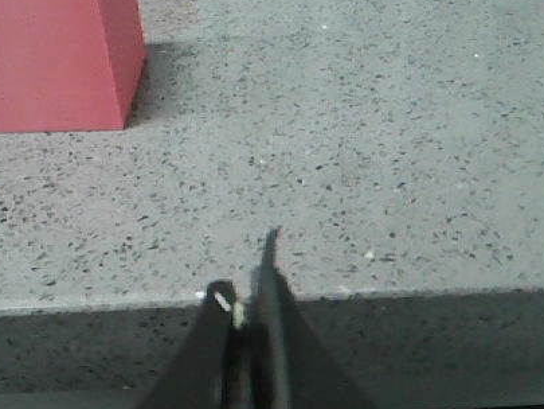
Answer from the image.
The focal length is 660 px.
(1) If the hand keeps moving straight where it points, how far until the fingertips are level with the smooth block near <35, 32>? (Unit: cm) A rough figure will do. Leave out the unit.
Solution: 13
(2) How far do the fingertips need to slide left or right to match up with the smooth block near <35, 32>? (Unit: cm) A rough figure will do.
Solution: 7 to the left
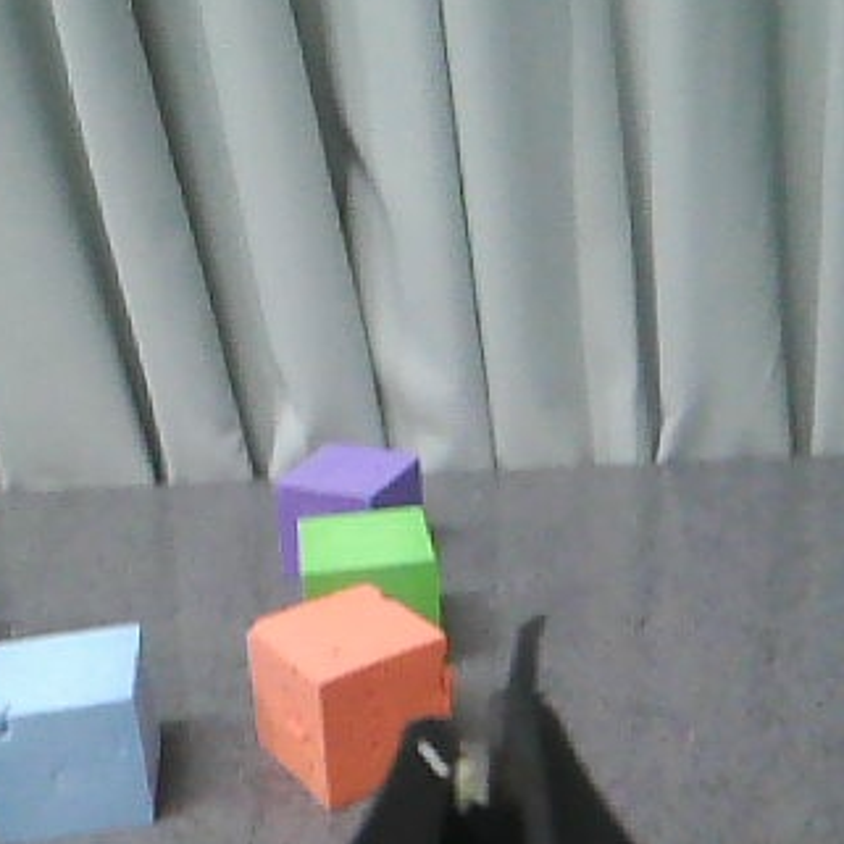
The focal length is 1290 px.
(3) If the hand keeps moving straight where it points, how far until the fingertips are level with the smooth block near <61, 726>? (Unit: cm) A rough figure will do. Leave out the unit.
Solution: 33
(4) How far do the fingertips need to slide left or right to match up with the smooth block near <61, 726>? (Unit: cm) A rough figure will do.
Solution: 16 to the left
